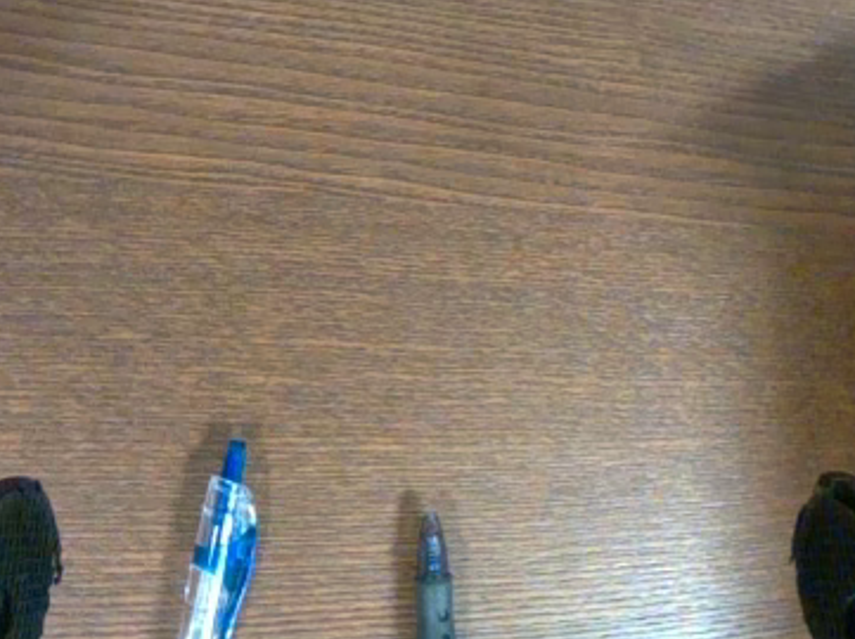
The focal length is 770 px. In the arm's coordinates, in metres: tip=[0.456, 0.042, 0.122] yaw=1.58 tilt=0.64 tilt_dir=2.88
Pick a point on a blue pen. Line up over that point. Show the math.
Blue pen: pixel (223, 566)
Spot straight below the gripper: (344, 429)
Error right in the image: about -0.031 m
Error up in the image: about -0.035 m
Image right, in the arm's axes = (cos(yaw), sin(yaw)) = (cos(1.58), sin(1.58)) = (-0.009, 1.000)
Image up, in the arm's axes = (-sin(yaw), cos(yaw)) = (-1.000, -0.009)
Move = error right * image right + error up * image up = -0.031 * (-0.009, 1.000) + (-0.035) * (-1.000, -0.009) = (0.035, -0.031) m
Goal = tip + move = (0.456, 0.042) + (0.035, -0.031) = (0.491, 0.011) m
Distance to move = sqrt(0.035^2 + (-0.031)^2) = 0.047 m
Lined up before the move (within 0.02 m)? 0.047 >= 0.02, so no
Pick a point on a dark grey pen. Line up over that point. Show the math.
Dark grey pen: pixel (432, 578)
Spot straight below the gripper: (344, 429)
Error right in the image: about 0.027 m
Error up in the image: about -0.041 m
Image right, in the arm's axes = (cos(yaw), sin(yaw)) = (cos(1.58), sin(1.58)) = (-0.009, 1.000)
Image up, in the arm's axes = (-sin(yaw), cos(yaw)) = (-1.000, -0.009)
Move = error right * image right + error up * image up = 0.027 * (-0.009, 1.000) + (-0.041) * (-1.000, -0.009) = (0.041, 0.027) m
Goal = tip + move = (0.456, 0.042) + (0.041, 0.027) = (0.497, 0.069) m
Distance to move = sqrt(0.041^2 + 0.027^2) = 0.049 m
Lined up before the move (within 0.02 m)? 0.049 >= 0.02, so no
